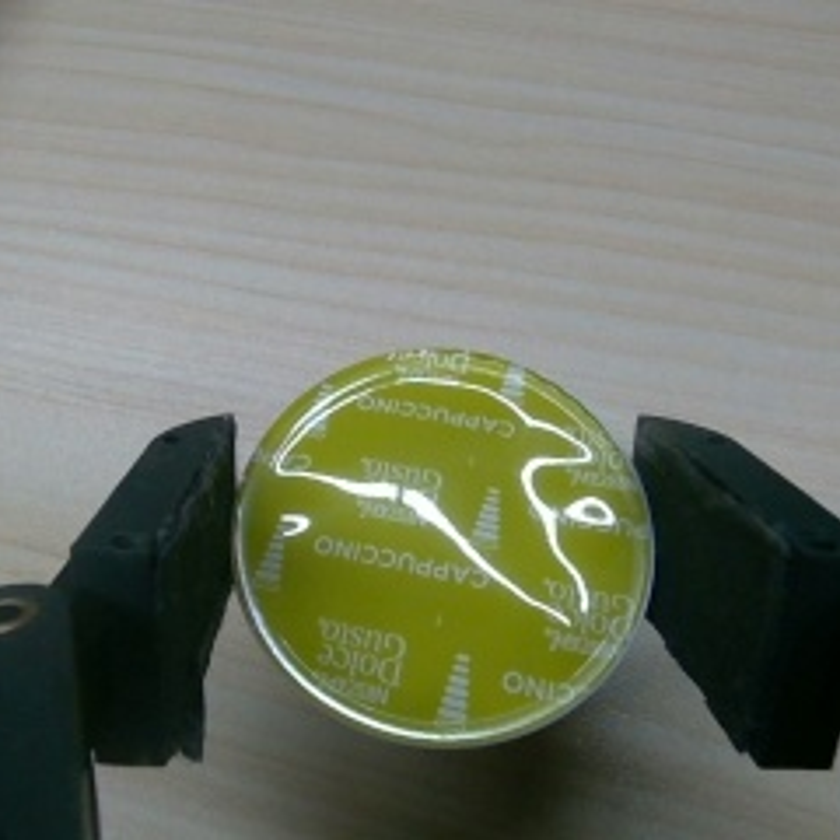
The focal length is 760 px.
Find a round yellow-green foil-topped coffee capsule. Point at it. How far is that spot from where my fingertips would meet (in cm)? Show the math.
Where the fingertips would meet: pixel (426, 463), depth ~ 11.2 cm
Round yellow-green foil-topped coffee capsule: pixel (442, 533), depth ~ 8.1 cm
Forward = object depth - fingertip depth = 8.1 - 11.2 = -3.1 cm
Right of the fingertips ~ -0.1 cm
Down from the fingertips ~ 0.6 cm
Straight-line distance = sqrt(forward**2 + right**2 + down**2) = sqrt((-3.1)**2 + (-0.1)**2 + 0.6**2) = 3.2 cm
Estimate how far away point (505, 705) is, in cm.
7.5
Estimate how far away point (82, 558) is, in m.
0.067
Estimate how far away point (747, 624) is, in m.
0.072
